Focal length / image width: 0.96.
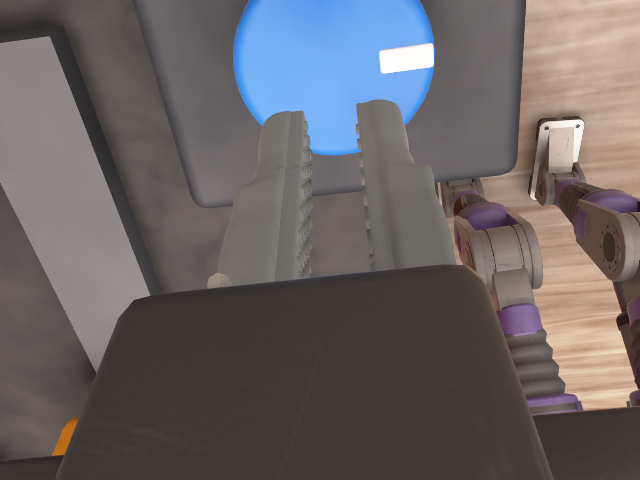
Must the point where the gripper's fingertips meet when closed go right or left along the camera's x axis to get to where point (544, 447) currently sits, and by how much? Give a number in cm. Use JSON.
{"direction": "right", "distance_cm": 1.8}

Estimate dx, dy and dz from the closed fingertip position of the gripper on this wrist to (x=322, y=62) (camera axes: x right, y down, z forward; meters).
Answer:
(-0.003, -0.030, 0.037)

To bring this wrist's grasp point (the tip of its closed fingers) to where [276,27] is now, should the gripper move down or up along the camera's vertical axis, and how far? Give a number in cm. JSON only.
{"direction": "up", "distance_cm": 4.0}

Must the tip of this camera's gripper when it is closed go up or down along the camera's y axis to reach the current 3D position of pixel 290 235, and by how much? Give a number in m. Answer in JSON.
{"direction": "down", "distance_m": 0.028}

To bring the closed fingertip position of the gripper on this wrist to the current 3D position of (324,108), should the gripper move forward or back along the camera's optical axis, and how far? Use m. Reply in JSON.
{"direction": "forward", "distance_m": 0.047}

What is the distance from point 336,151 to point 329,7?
51 mm

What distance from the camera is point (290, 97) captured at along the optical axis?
8.29 inches

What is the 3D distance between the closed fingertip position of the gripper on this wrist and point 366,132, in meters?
0.022

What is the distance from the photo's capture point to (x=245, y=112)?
0.835 feet

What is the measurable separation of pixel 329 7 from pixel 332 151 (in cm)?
5.1

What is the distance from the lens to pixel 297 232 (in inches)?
4.60

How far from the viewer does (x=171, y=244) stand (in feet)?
1.086

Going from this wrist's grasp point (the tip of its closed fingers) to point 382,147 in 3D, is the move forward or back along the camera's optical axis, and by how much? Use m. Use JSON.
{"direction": "back", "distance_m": 0.029}

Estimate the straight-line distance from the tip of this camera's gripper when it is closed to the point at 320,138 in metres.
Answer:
0.054

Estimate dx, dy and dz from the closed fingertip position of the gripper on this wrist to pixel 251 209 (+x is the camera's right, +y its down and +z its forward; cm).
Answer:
(-1.7, 2.2, -4.3)

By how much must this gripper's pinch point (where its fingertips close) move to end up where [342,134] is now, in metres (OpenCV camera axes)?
(0.004, -0.009, 0.052)

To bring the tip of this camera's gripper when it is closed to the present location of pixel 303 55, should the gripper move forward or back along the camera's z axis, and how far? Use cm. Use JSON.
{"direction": "forward", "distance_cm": 3.6}

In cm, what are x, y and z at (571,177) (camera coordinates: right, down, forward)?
(48.1, -12.0, 117.4)

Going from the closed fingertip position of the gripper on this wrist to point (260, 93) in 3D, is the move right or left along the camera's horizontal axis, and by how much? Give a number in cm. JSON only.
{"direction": "left", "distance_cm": 2.4}

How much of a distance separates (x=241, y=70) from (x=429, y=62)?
0.205ft
